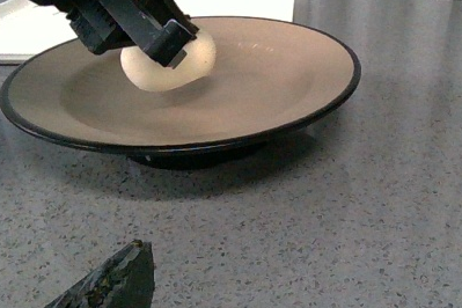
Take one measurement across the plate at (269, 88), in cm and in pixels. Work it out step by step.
Physical size ≈ 20.1 cm
Opposite edges: (16, 126), (359, 64)
Size in the image = √((359 − 16)² + (126 − 64)²) = 349 px
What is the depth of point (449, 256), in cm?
22.0
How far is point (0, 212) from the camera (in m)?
0.247
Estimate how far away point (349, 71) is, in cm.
29.5
